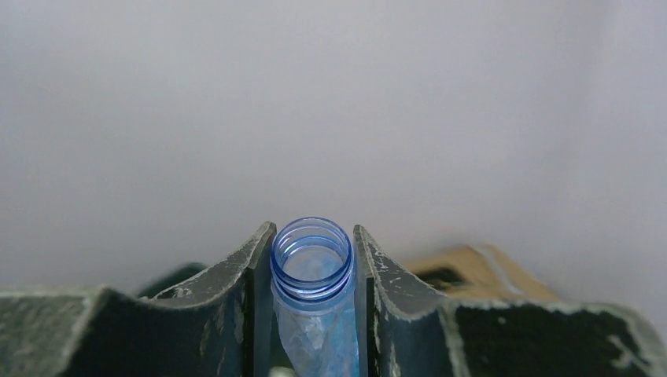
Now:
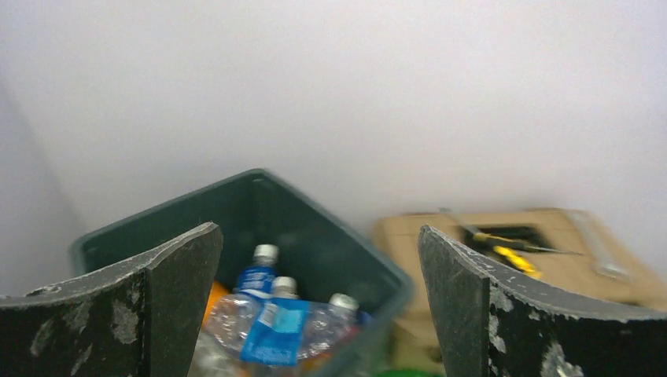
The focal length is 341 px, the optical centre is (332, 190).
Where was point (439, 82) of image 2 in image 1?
[339, 158]
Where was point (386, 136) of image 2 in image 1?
[304, 210]
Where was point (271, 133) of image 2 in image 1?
[198, 225]
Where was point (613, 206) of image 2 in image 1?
[516, 234]
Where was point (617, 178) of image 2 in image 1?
[510, 211]
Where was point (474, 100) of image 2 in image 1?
[373, 168]
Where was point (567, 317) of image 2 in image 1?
on the gripper
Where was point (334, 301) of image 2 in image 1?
[271, 375]
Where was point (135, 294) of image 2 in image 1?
on the gripper
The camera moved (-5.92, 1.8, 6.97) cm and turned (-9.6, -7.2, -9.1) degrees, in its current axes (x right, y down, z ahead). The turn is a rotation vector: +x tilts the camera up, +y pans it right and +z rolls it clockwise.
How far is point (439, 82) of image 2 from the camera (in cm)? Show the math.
In image 1: (339, 158)
Lens distortion: small
Without the rotation = (339, 158) rotated by (9.6, 7.2, 9.1) degrees = (393, 103)
Parallax in x = 393 - 439 = -46 px
Pixels from centre = 393 - 332 = 61 px
Depth = (focal length × move right - pixels from centre × move ahead) / parallax = (341 × (-5.92) - 61 × 6.97) / (-46) = (-2018.72 - 425.17) / (-46) = -2443.89 / (-46) = 53.1 cm
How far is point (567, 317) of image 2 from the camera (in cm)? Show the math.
In image 1: it moves with the camera, so can't triangulate
Depth by eye ≈ 5.5 cm
